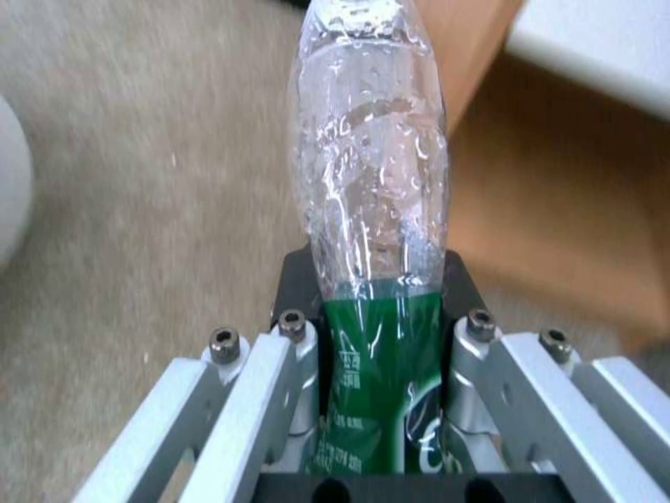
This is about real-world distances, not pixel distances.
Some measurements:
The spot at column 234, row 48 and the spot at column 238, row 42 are 1 cm apart.
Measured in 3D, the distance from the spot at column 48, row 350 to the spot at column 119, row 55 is 27 cm.
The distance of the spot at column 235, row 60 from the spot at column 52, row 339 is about 32 cm.
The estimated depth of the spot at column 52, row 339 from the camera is 33 cm.
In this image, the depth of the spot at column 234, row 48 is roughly 46 cm.
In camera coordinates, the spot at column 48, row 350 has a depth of 33 cm.
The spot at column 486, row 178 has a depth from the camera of 42 cm.
